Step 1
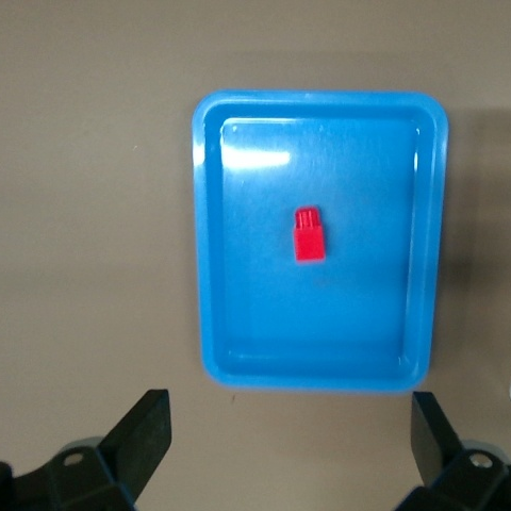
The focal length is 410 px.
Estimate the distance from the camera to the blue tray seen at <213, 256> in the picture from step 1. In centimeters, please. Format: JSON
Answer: {"result_cm": 46.6}
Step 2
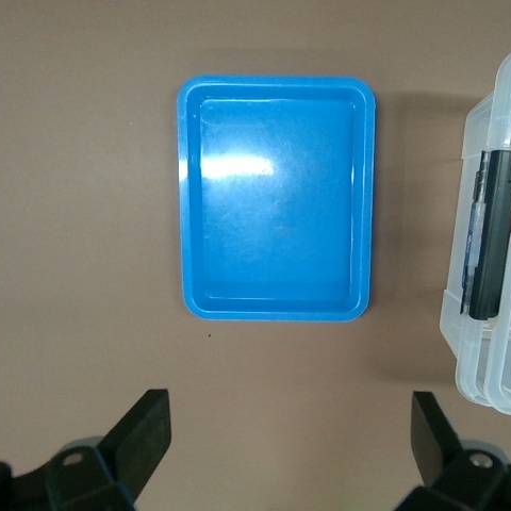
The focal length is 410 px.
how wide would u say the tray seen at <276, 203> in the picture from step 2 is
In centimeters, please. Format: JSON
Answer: {"result_cm": 26.4}
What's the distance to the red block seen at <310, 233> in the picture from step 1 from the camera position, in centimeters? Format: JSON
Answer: {"result_cm": 44.4}
